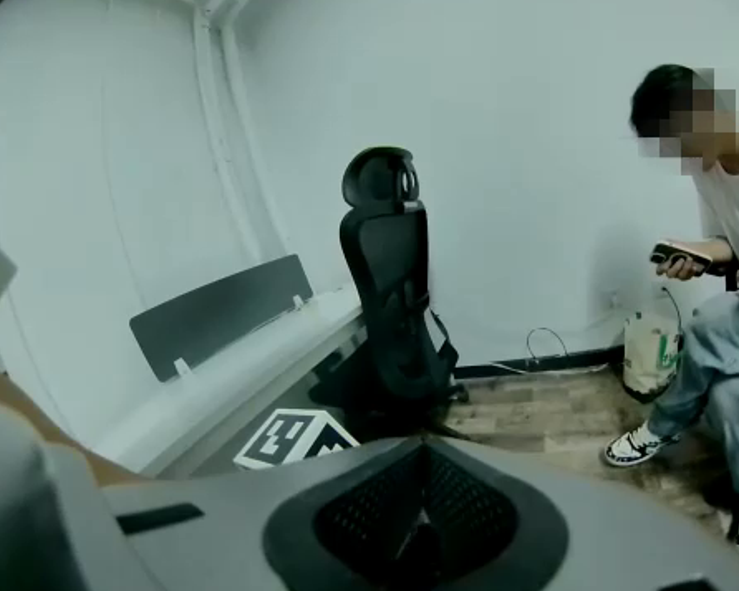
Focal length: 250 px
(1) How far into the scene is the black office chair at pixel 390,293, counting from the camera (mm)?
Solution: Approx. 807mm.
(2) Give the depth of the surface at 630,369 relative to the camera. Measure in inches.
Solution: Approx. 26.6in.
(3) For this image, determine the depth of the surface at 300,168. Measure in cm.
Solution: Approx. 134.1cm.
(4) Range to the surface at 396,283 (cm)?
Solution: Approx. 85.0cm.
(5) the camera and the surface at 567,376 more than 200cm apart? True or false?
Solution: False.
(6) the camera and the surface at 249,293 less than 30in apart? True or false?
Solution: False.
